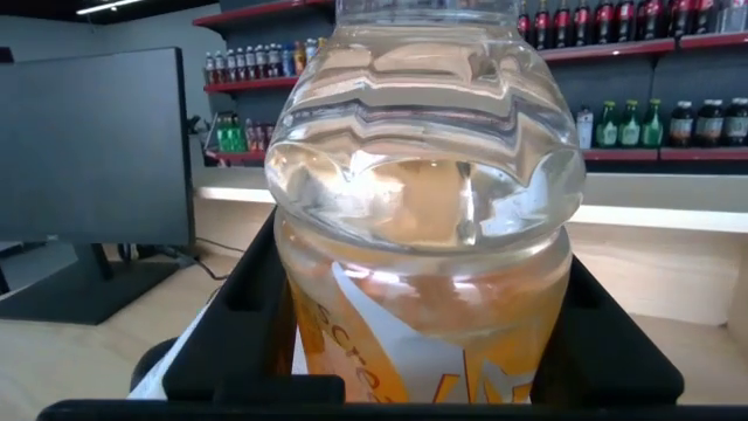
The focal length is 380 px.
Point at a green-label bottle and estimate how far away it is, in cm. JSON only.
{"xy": [652, 130], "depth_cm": 155.5}
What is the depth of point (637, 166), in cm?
163.5
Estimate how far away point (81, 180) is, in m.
0.611
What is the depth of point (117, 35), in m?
3.511
